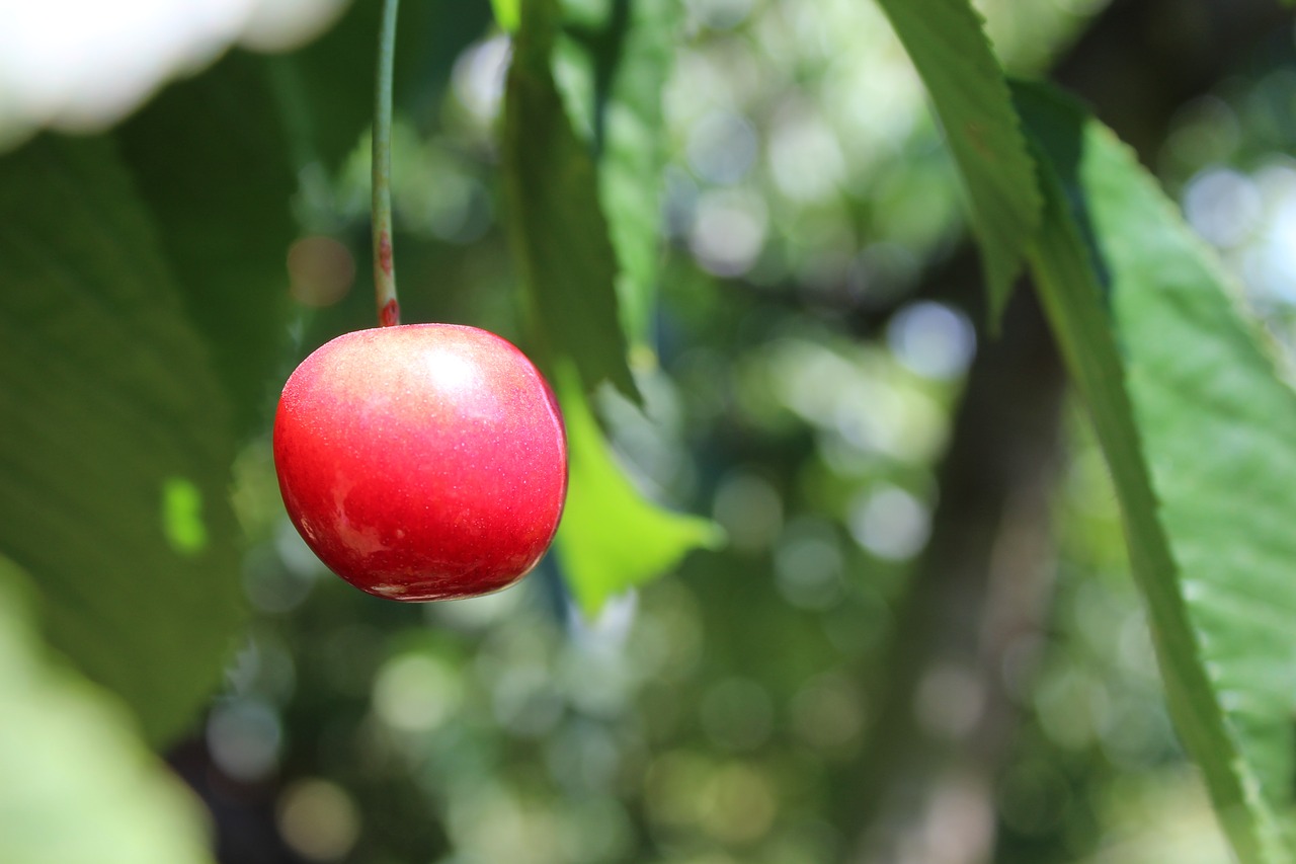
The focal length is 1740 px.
Distance, pixel (x=1098, y=186) to the red cherry seen at (x=422, y=460)?
I'd say 6.8 centimeters.
Between the red cherry seen at (x=422, y=460) and pixel (x=1098, y=186), which is at greater depth?
Probably pixel (x=1098, y=186).
Can you tell how far pixel (x=210, y=590) is from the camera?
Approximately 18.2 centimeters.
is pixel (x=276, y=114) nearer to camera compared to pixel (x=1190, y=420)
Return a boolean.
False
